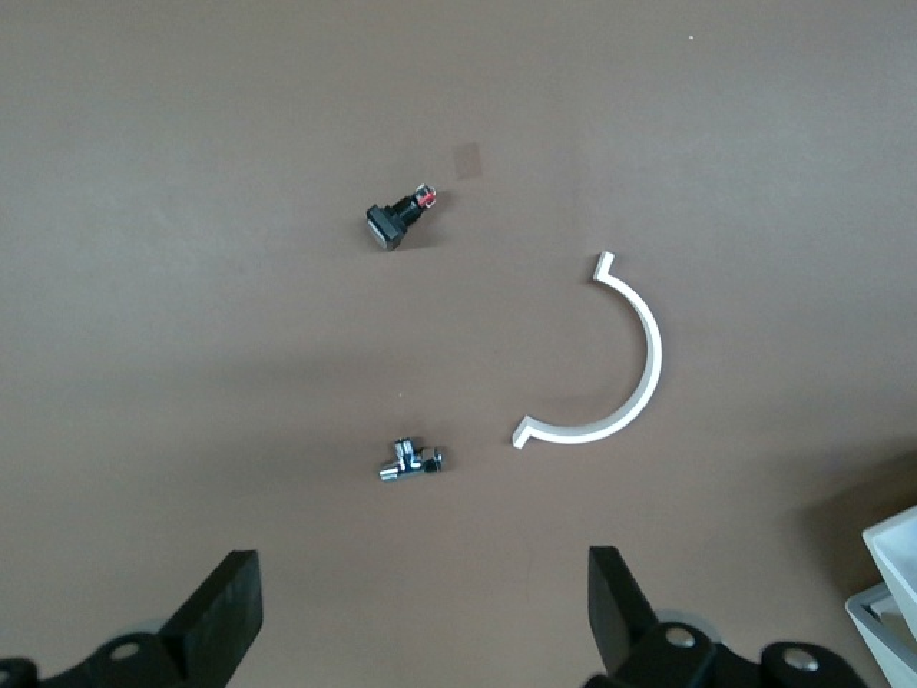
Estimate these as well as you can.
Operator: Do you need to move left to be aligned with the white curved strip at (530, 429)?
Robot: Nope.
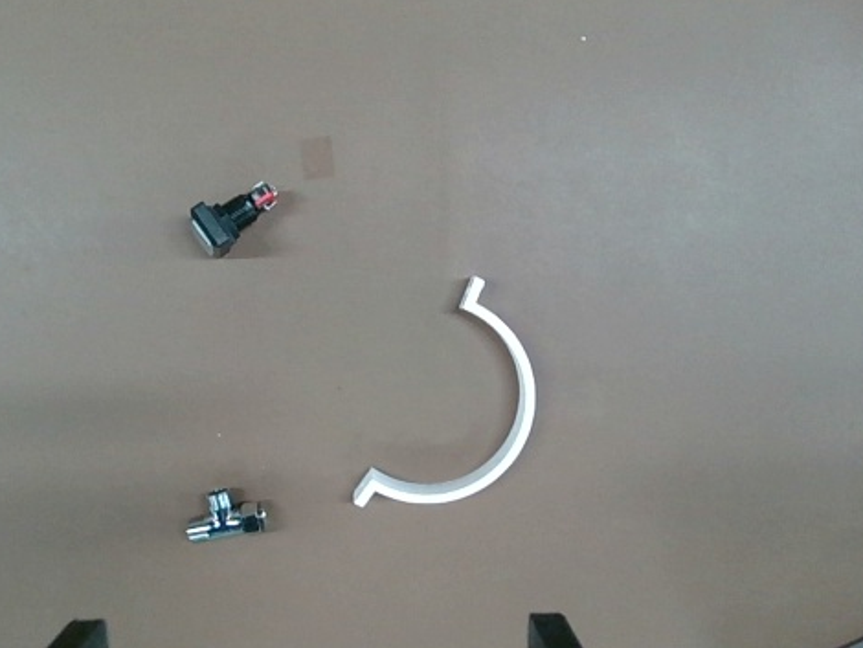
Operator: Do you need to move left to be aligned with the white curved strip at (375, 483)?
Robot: Nope.
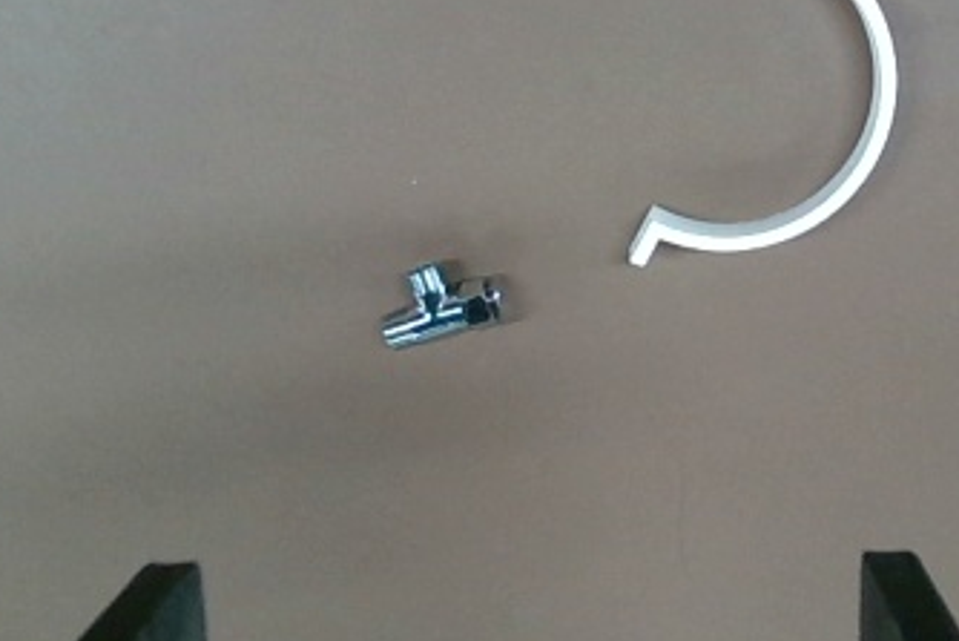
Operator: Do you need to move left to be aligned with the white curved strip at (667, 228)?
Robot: Nope.
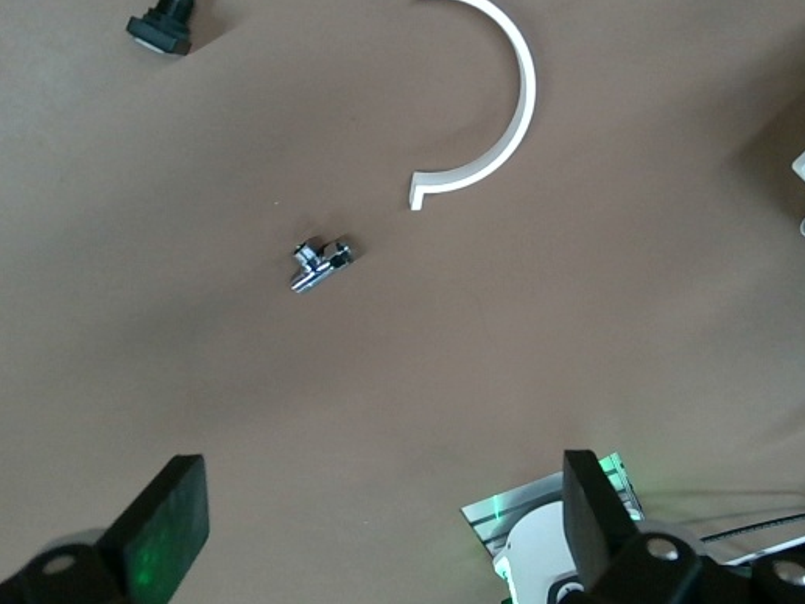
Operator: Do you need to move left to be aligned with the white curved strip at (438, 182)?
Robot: Nope.
